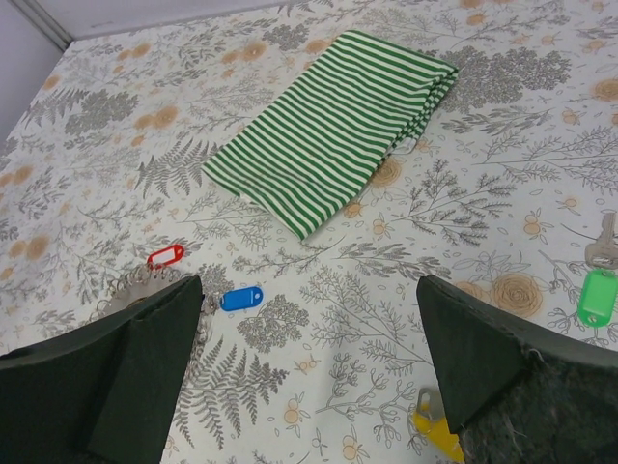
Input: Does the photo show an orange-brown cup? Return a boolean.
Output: False
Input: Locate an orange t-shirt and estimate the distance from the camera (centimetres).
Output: I don't see any orange t-shirt in this image.
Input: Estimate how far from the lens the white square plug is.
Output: I can't answer that: there isn't a white square plug in the photo.
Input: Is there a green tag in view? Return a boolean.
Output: True
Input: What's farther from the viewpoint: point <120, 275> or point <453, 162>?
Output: Point <120, 275>.
